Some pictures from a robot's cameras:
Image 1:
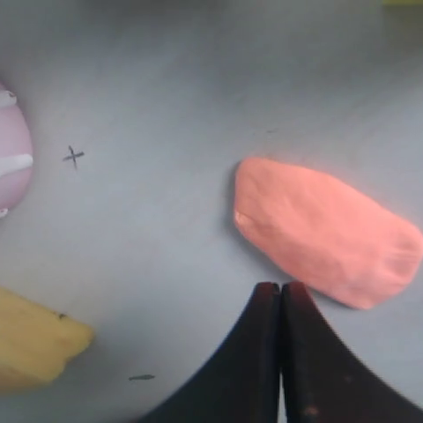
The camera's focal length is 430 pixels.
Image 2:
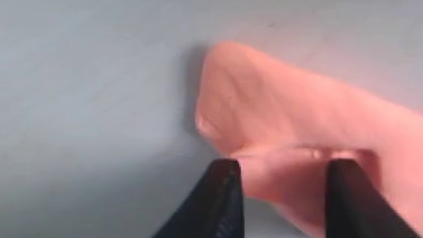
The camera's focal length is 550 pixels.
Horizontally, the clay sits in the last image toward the right.
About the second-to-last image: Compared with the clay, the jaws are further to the left in the image.
